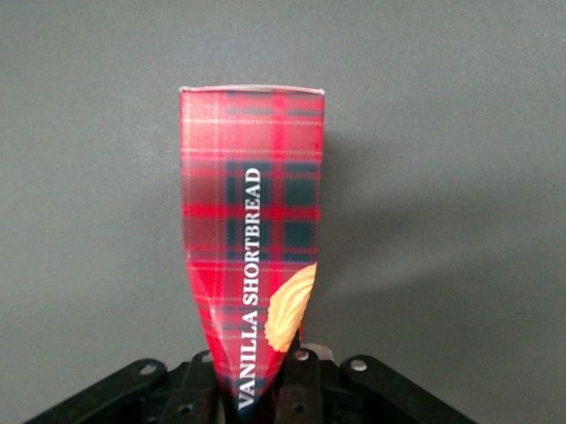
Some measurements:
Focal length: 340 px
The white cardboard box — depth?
White cardboard box not found.
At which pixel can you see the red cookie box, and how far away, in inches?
(252, 239), 3.7 inches
